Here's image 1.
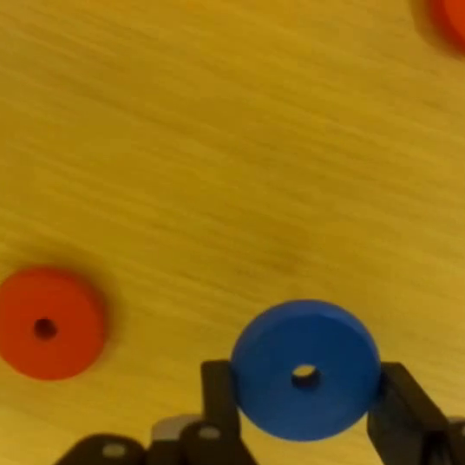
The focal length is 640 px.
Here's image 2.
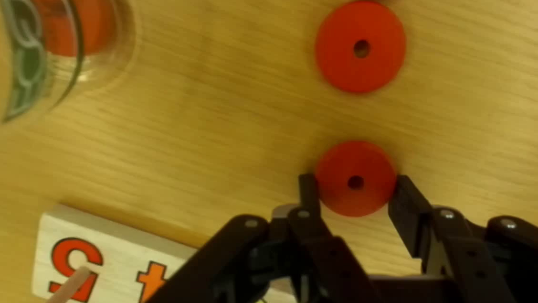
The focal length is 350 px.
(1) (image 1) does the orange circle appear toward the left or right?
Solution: Left
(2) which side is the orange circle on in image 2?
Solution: Right
